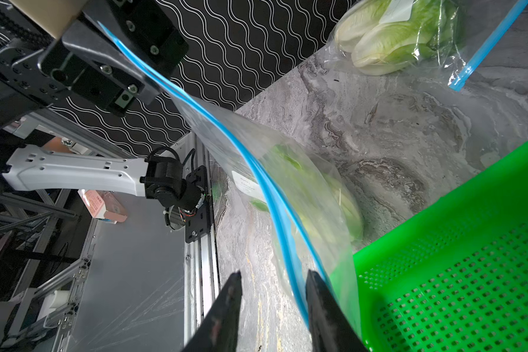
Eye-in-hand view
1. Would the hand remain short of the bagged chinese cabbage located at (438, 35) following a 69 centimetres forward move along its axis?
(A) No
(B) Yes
A
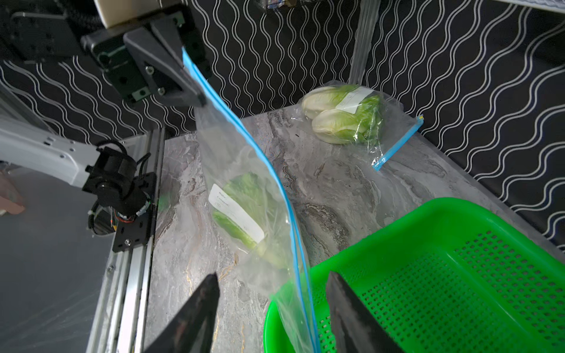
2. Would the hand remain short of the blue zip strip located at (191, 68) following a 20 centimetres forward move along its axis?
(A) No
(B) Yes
A
